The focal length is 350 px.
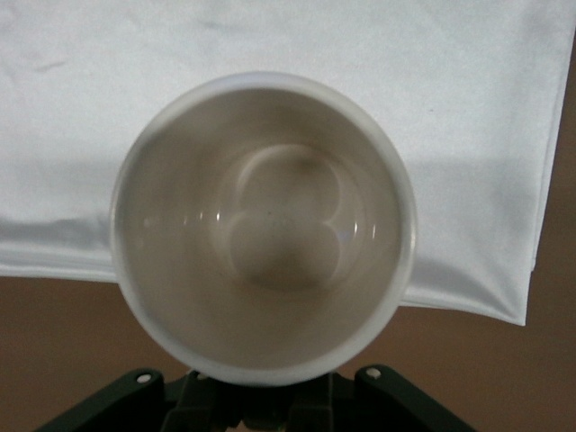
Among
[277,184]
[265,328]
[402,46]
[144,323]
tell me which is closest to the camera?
[144,323]

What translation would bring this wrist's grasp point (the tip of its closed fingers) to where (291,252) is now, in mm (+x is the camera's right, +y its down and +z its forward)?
(11, -41, 19)

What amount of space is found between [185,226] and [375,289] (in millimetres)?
87

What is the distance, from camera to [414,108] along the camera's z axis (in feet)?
0.85

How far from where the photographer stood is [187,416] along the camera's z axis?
0.09 meters

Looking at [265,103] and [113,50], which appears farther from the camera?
[113,50]

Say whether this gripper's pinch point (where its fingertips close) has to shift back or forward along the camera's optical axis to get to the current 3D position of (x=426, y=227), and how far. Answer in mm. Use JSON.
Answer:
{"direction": "forward", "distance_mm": 105}

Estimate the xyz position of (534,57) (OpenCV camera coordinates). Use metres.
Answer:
(0.174, -0.114, 0.246)

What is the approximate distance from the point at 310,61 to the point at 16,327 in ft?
1.17

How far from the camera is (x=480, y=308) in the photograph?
268mm

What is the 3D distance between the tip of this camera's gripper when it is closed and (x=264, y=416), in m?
0.05

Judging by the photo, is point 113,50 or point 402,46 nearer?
point 402,46

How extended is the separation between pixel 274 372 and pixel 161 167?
0.08 meters

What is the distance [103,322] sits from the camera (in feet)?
1.03

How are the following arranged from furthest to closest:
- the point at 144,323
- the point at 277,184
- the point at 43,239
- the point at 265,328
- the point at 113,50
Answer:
the point at 43,239 > the point at 113,50 > the point at 277,184 > the point at 265,328 > the point at 144,323

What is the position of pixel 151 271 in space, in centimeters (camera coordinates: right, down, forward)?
(-5.1, 2.0, 12.7)

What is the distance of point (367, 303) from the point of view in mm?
125

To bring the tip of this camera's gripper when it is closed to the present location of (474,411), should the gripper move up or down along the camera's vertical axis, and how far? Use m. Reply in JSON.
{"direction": "down", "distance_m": 0.107}

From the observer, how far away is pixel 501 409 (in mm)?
293

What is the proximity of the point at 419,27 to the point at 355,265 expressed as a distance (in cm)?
19.0

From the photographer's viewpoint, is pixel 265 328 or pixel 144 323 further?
pixel 265 328

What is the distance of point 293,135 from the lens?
165 millimetres

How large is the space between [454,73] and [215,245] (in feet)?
0.70

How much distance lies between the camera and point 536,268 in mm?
273

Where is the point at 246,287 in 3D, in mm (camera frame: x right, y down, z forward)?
(-23, 37, 181)

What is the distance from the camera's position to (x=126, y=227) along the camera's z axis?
117 mm

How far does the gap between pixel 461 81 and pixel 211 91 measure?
0.21 m
